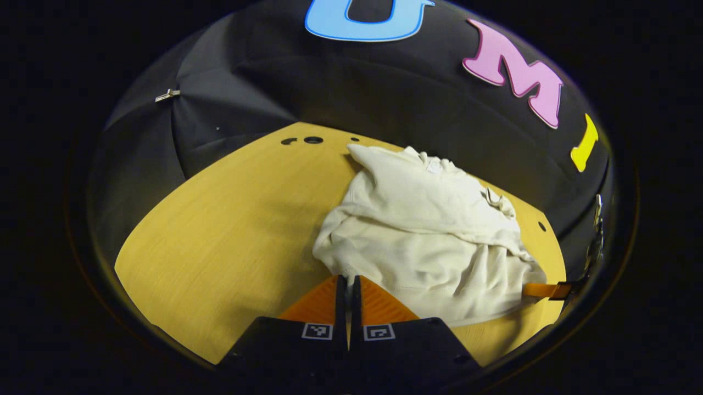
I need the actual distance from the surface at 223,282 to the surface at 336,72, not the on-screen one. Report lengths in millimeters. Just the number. 547
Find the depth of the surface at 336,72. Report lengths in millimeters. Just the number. 346
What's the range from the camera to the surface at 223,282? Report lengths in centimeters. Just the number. 13.8
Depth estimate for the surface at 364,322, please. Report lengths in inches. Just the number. 2.9
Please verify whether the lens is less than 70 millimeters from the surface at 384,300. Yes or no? No.
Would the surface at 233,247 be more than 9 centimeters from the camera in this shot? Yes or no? Yes.
